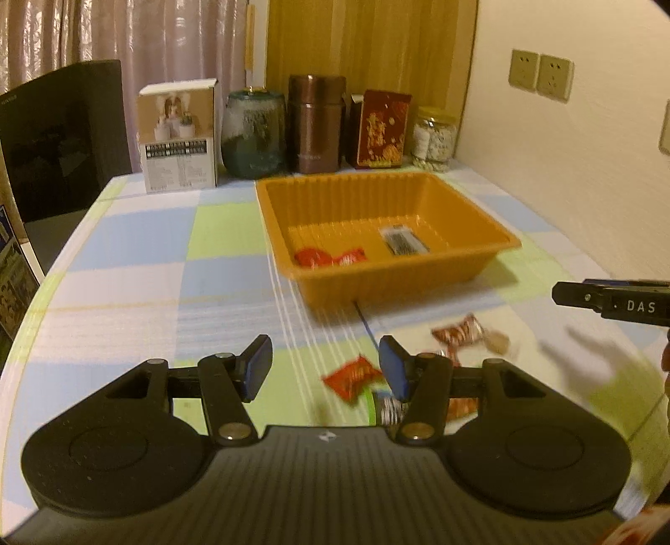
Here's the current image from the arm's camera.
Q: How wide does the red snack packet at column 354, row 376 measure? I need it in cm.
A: About 2.7 centimeters.
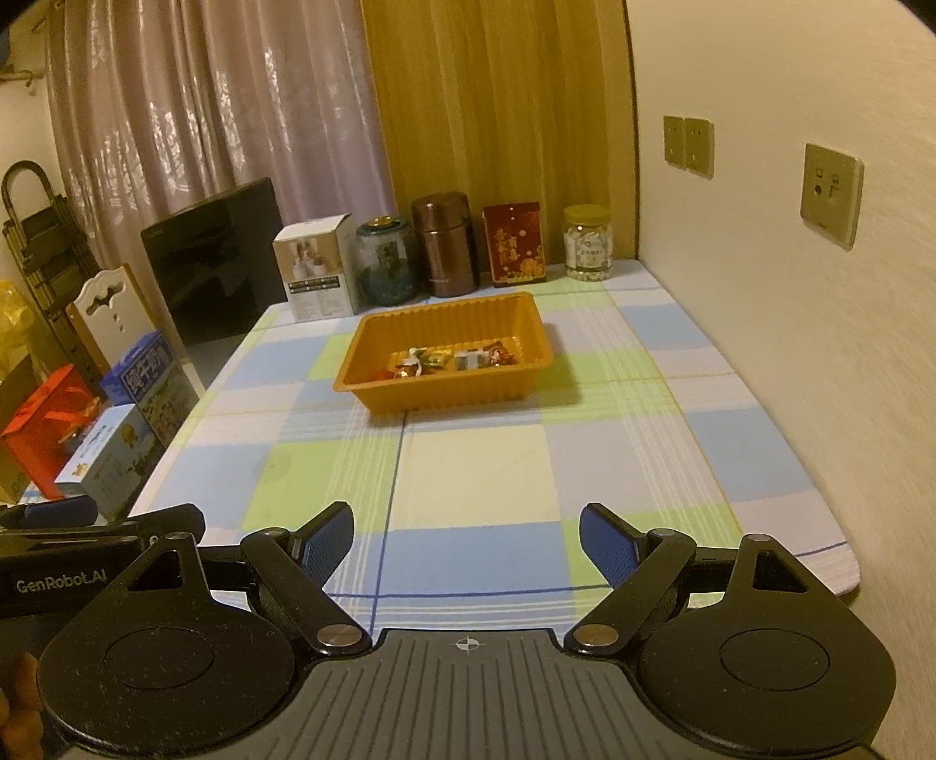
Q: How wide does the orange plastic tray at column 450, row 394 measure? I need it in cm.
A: About 27.2 centimeters.
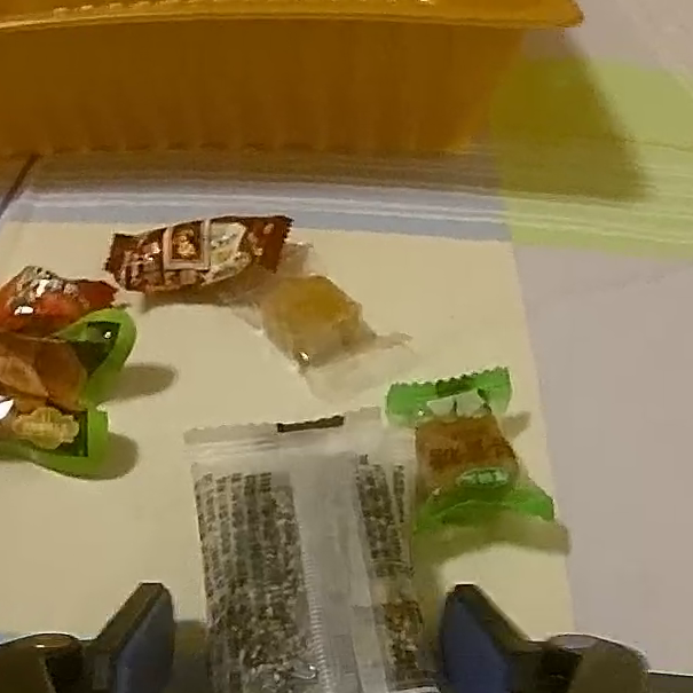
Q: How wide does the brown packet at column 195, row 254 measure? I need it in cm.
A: About 2.2 centimeters.
